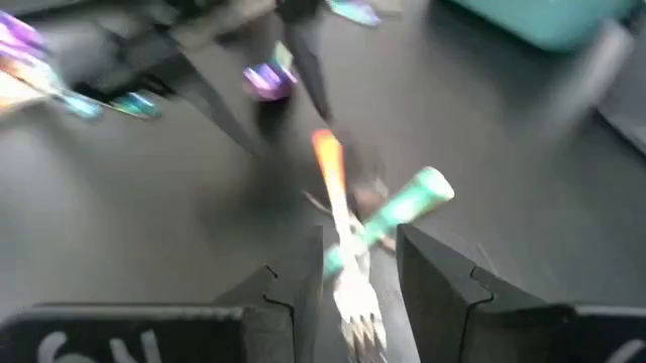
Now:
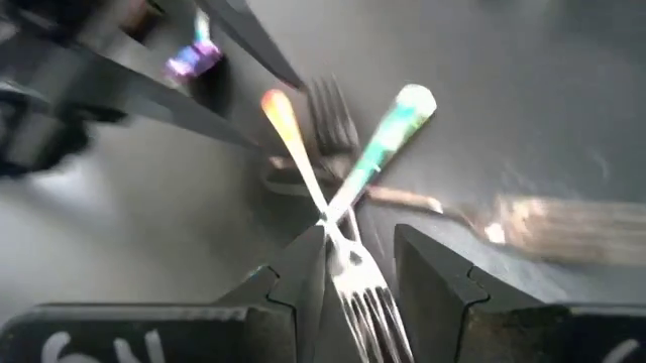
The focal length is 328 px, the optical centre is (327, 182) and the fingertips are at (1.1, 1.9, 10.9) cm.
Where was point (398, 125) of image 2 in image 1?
[414, 197]
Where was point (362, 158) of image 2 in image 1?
[380, 211]
